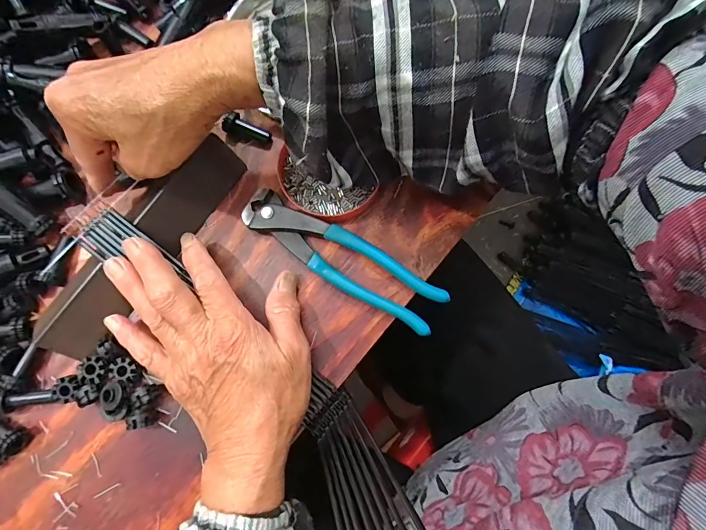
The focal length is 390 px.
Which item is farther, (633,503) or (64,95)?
(64,95)

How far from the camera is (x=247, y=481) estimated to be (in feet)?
0.75

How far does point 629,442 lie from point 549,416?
48mm

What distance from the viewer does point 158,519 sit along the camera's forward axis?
270 mm

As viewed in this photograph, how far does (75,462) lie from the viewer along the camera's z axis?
27.5 cm

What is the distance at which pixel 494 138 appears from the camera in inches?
8.11

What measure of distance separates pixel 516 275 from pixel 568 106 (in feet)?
3.22

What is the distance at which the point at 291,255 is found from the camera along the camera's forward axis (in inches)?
11.89

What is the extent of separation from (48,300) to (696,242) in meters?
0.40

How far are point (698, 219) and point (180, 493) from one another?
0.34 meters

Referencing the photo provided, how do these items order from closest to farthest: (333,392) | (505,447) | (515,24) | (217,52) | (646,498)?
(646,498)
(515,24)
(217,52)
(505,447)
(333,392)

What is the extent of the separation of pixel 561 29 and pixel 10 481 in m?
0.44

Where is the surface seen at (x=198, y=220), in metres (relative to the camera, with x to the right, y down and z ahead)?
(-0.122, -0.035, 0.307)

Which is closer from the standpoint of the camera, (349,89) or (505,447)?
(349,89)

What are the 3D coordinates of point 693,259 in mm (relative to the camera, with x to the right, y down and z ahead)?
(134, -2, 153)

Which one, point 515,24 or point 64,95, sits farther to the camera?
point 64,95

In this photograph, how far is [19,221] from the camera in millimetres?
287

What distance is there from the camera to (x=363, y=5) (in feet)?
0.65

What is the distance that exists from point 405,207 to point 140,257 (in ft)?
0.64

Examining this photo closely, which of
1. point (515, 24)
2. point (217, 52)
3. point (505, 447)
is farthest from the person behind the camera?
point (505, 447)

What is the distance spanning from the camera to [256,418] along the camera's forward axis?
23.8 centimetres

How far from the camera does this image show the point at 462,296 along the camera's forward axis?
18.01 inches

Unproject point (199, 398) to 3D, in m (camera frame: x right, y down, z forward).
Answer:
(-0.098, 0.086, 0.250)
